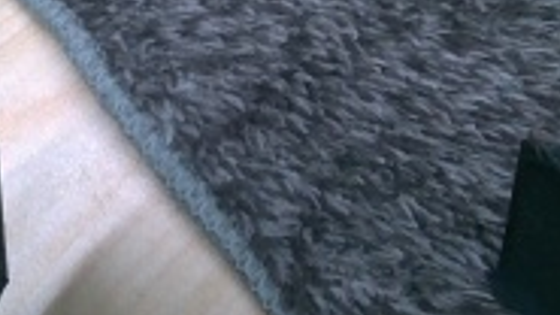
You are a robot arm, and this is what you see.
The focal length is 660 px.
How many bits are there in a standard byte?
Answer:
Eight bits
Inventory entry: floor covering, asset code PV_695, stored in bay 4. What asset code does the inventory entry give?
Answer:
PV_695
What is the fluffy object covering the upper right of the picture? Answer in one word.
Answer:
Rug
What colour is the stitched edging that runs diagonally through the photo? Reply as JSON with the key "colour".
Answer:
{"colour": "blue-grey"}
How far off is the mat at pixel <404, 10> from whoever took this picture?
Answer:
around 128 mm
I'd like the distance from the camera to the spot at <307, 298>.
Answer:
around 108 mm
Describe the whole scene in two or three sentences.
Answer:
A shaggy, dark grey piece with a stitched border fills most of the view, lying on a pale surface that looks like wood. Dark shapes, probably parts of the gripper, poke in at the left and right edges. The picture is a little blurry.
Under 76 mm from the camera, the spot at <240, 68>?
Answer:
no
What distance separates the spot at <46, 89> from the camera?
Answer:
around 124 mm
